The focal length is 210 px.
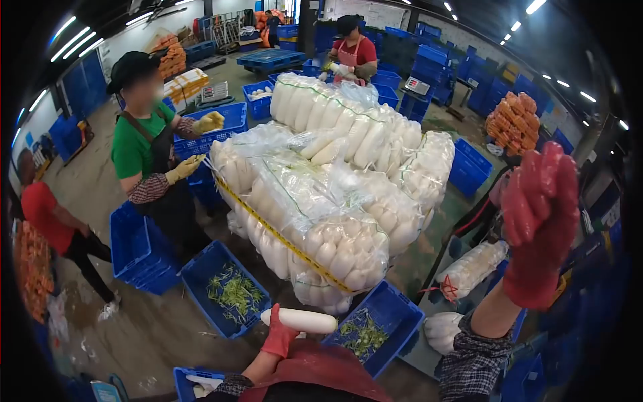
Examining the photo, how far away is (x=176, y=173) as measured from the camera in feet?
2.409

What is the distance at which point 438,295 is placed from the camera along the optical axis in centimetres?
132.8

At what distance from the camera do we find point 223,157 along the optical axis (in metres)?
0.879

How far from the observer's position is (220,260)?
151.1 cm

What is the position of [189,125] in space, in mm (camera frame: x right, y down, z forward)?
(-658, -389, 803)

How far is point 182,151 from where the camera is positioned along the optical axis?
128.9 centimetres

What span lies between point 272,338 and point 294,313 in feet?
0.428

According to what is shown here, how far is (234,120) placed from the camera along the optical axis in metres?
1.448

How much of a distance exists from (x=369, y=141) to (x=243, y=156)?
582 millimetres

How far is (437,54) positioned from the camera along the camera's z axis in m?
1.868

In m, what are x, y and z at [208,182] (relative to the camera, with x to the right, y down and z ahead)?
(-0.905, -0.175, 1.454)

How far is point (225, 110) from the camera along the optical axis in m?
1.563

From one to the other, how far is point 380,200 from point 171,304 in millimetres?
1703

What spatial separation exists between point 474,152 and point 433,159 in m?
2.021

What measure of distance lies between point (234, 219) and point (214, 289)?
627 mm

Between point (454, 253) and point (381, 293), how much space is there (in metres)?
0.839

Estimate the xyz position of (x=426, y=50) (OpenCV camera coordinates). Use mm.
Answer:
(1371, -2034, 1875)

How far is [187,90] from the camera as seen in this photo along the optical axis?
2.536 metres
